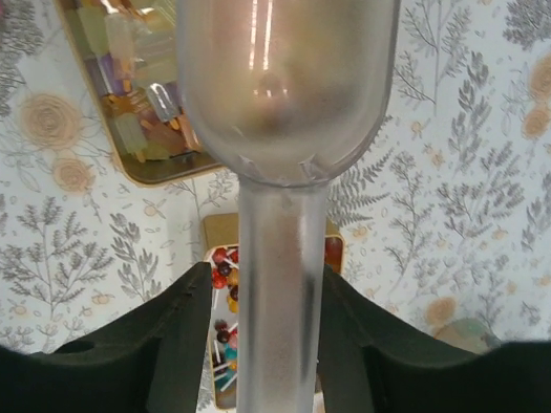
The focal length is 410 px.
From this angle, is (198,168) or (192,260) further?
(192,260)

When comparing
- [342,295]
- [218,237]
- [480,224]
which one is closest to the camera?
[342,295]

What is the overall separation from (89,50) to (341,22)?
212 millimetres

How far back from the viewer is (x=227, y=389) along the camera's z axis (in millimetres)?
407

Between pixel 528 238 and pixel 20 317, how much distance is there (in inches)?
20.29

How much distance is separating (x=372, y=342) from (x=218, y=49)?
78 mm

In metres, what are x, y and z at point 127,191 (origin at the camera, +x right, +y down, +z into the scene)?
(-0.118, -0.012, 0.325)

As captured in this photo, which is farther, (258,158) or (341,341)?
(258,158)

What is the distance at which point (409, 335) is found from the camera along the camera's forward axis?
3.22 inches

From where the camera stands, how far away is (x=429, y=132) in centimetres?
36.5

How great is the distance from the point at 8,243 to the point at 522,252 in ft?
1.664

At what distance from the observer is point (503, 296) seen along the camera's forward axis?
0.487m

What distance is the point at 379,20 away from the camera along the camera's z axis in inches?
4.32

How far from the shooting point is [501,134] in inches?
15.11

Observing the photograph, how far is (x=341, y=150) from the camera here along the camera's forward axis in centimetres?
11.1

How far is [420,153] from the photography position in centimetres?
37.3

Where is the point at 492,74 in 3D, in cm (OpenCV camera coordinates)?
(18.4, -11.2, 35.5)

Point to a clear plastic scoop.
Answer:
(281, 68)
